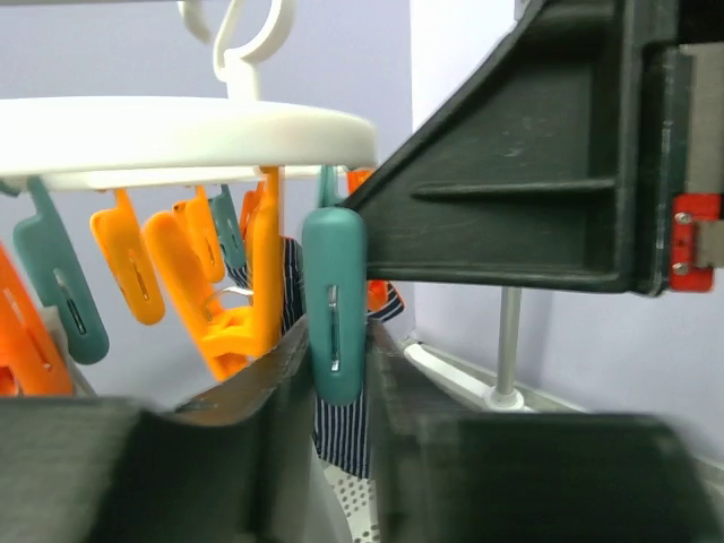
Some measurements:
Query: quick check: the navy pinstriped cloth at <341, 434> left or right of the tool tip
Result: Should be left.
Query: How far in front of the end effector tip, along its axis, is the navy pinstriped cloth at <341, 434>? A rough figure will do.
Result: 3 in along the approach axis.
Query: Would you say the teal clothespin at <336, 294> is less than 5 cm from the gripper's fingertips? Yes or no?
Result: yes
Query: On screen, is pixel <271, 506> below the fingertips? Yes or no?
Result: Yes.
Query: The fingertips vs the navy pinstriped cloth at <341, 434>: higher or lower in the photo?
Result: The fingertips are higher in the photo.
